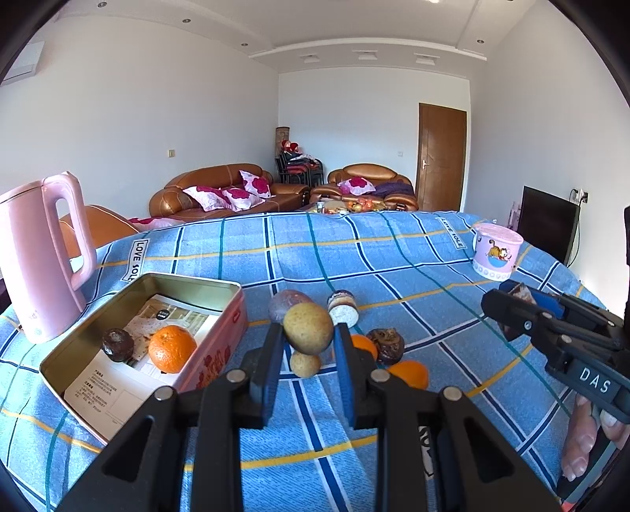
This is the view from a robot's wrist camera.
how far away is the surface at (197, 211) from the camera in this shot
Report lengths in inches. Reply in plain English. The surface at (197, 211) sits 78.8 in from the camera.
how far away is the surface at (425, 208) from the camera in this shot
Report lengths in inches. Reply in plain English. The surface at (425, 208) sits 149.7 in from the camera.
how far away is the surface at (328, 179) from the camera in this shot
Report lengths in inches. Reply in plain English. The surface at (328, 179) sits 147.6 in from the camera.
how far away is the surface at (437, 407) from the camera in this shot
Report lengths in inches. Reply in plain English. The surface at (437, 407) sits 2.5 in from the camera.
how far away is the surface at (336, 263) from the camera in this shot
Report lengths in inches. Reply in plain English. The surface at (336, 263) sits 14.9 in from the camera.
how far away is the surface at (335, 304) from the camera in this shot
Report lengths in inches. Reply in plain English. The surface at (335, 304) sits 9.6 in from the camera.
